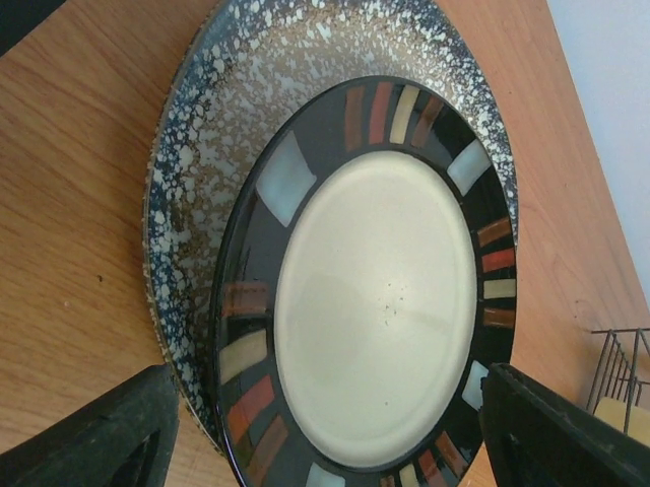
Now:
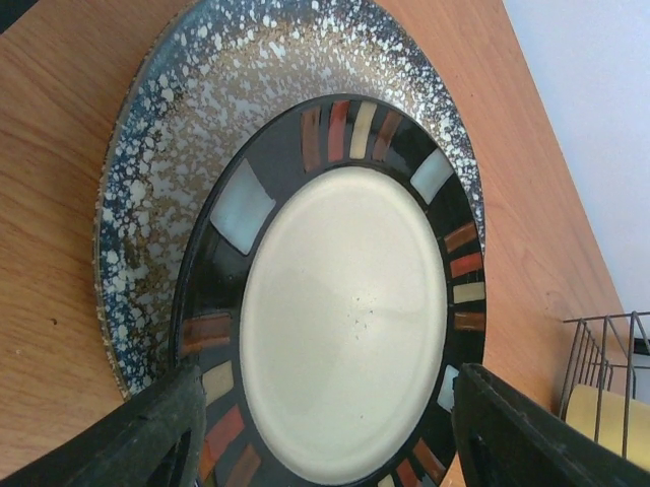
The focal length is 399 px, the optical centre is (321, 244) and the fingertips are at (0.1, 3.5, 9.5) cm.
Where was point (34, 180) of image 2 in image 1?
[89, 140]
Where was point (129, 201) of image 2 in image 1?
[177, 165]
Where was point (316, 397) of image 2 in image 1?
[343, 378]
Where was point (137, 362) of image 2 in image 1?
[177, 323]
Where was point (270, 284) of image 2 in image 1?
[306, 260]
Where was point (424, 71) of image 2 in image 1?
[465, 63]
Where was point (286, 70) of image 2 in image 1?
[331, 52]
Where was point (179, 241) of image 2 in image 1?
[220, 211]
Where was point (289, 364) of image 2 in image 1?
[319, 342]
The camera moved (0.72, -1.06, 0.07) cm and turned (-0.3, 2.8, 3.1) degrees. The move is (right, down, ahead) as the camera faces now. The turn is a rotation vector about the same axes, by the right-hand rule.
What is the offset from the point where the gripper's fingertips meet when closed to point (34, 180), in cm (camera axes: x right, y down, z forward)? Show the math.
Match in image 1: (89, 140)
Lens distortion: small
With the camera's turn undone = (89, 140) rotated by (0.3, -2.8, -3.1) degrees = (56, 148)
Parallax in y = 148 - 180 = -32 px
Pixels from centre = 148 - 244 = -96 px
Depth = (focal length * move down - pixels from centre * move ahead) / parallax = (399 * (-1.06) - (-96) * 0.07) / (-32) = (-422.94 - (-6.72)) / (-32) = -416.22 / (-32) = 13.0 cm
Right of the camera = (x - centre x) * depth / focal length = (34 - 321) * 13.0 / 399 = -9.4 cm
Down from the camera = (y - centre y) * depth / focal length = (180 - 244) * 13.0 / 399 = -2.1 cm
From the fingertips = (right, down, depth) - fingertips = (-9.4, -2.1, 13.0) - (0.1, 3.5, 9.5) = (-9.5, -5.6, 3.5) cm
If I closed now, would that point be between the fingertips? no
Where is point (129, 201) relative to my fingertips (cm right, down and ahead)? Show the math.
Match in image 1: (177, 165)
Lens distortion: small
With the camera's turn undone = (177, 165) rotated by (0.3, -2.8, -3.1) degrees = (150, 170)
Parallax in y = 170 - 201 = -31 px
Pixels from centre = 170 - 244 = -74 px
Depth = (focal length * move down - pixels from centre * move ahead) / parallax = (399 * (-1.06) - (-74) * 0.07) / (-31) = (-422.94 - (-5.18)) / (-31) = -417.76 / (-31) = 13.5 cm
Right of the camera = (x - centre x) * depth / focal length = (129 - 321) * 13.5 / 399 = -6.5 cm
Down from the camera = (y - centre y) * depth / focal length = (201 - 244) * 13.5 / 399 = -1.5 cm
From the fingertips = (right, down, depth) - fingertips = (-6.5, -1.5, 13.5) - (0.1, 3.5, 9.5) = (-6.6, -5.0, 4.0) cm
If I closed now, would that point be between the fingertips? no
